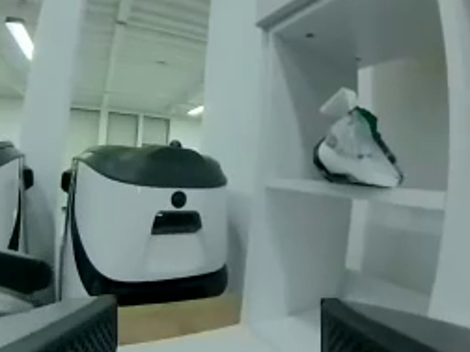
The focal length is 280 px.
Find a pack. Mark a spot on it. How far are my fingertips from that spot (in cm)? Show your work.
Where the fingertips would meet: at (194, 295), depth ≈ 10.7 cm
Pack: at (355, 151), depth ≈ 25.8 cm
Ahead = object depth - fingertip depth = 25.8 - 10.7 = 15.1 cm
Right of the fingertips ≈ 14.6 cm
Down from the fingertips ≈ -6.4 cm
Total distance = √(ahead² + right² + down²) = √(15.1² + 14.6² + (-6.4)²) = 22.0 cm
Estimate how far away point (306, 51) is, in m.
0.451
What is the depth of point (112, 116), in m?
4.706
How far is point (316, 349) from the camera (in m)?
0.351
